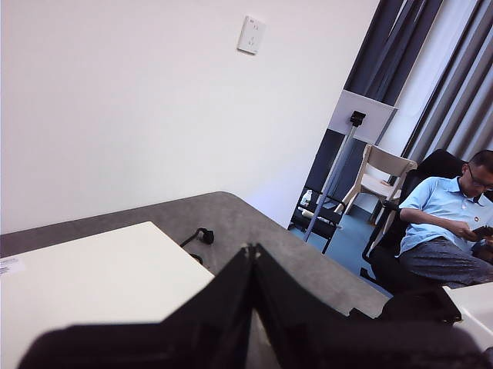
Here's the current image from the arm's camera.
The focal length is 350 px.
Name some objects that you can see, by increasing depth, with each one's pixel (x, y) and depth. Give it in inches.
- white board: [138, 274], 17.1 in
- black cable: [208, 237], 35.1 in
- white wall socket: [253, 31], 39.3 in
- white board: [379, 114], 69.1 in
- black office chair: [389, 274], 70.4 in

